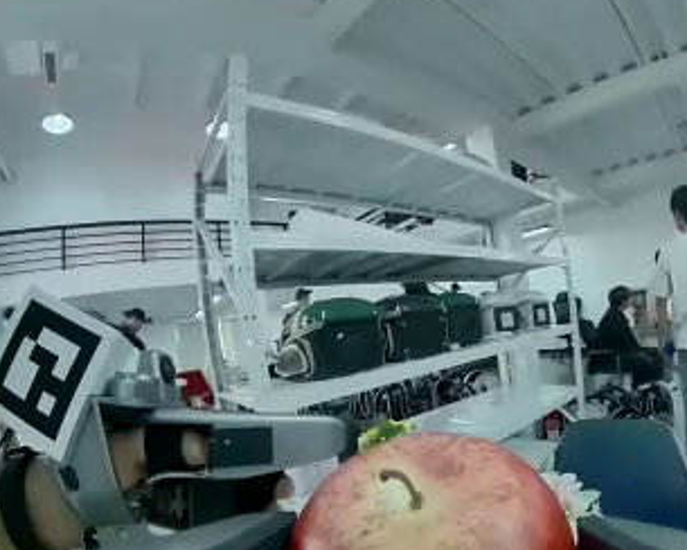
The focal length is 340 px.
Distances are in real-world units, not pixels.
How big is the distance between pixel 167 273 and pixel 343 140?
6590mm

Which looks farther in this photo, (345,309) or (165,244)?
(165,244)

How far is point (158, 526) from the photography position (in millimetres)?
163

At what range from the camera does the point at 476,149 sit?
8.658 ft

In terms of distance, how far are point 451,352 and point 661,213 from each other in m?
5.251

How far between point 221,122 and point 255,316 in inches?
27.37

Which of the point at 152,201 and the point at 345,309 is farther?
the point at 152,201

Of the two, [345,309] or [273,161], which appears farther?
[273,161]

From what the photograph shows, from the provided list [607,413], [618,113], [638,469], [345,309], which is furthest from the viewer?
[618,113]

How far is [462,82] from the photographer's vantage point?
2.440m

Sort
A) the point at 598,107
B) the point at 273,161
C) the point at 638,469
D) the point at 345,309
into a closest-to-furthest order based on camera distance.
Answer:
the point at 638,469 < the point at 345,309 < the point at 273,161 < the point at 598,107

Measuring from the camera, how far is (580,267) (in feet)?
16.403

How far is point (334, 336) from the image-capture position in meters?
1.028

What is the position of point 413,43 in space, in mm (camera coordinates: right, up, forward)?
(373, 1516, 2070)

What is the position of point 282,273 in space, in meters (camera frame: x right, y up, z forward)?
(-0.250, 0.008, 1.445)

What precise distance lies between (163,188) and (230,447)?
25.270ft

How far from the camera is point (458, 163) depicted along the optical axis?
1.460 m

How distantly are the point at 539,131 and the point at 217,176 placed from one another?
2715mm

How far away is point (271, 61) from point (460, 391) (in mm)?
2365

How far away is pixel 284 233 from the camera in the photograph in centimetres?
95.7

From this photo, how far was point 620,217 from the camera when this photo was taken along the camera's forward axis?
4.397 m

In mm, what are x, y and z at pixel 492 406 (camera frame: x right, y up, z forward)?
(826, -731, 1680)

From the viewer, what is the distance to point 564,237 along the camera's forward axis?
1.937m
